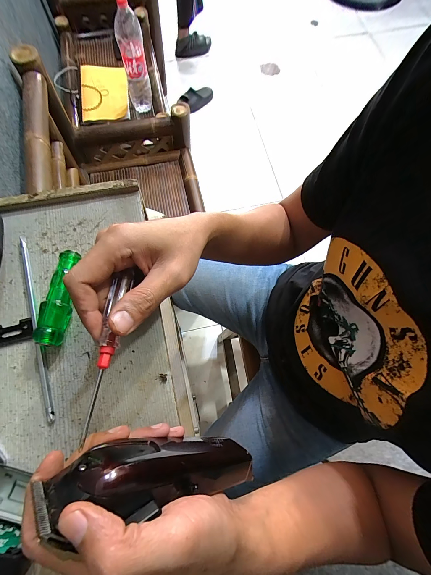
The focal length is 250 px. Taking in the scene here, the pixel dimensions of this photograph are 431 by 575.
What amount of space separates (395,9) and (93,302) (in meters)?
2.830

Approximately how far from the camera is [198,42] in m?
1.735

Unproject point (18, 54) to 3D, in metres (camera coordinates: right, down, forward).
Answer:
(-0.549, -0.634, 0.721)

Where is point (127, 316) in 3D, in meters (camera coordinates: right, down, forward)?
(-0.063, 0.023, 0.171)

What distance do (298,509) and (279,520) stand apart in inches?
1.35

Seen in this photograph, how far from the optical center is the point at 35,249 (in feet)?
0.851

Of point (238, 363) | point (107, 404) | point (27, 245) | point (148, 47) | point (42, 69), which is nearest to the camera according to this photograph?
point (107, 404)

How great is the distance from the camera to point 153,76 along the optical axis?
3.810 feet

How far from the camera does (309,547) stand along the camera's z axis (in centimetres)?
19.2

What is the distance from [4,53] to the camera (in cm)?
72.5

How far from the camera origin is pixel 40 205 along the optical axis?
10.86 inches

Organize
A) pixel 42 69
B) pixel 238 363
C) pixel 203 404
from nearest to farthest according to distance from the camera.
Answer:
pixel 42 69 < pixel 203 404 < pixel 238 363

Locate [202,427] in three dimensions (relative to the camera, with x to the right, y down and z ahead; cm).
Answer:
(-5.4, 59.7, 97.5)

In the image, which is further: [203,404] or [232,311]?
[203,404]

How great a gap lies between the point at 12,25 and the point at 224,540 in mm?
1441

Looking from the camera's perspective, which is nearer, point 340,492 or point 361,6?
point 340,492

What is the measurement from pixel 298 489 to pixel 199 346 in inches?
35.30

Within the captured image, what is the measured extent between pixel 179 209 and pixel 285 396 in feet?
2.690

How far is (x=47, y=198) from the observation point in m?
0.276

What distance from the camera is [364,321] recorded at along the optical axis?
0.970 feet

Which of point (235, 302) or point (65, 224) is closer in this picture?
point (65, 224)

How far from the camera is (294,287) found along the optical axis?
0.521 metres

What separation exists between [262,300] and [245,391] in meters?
0.227
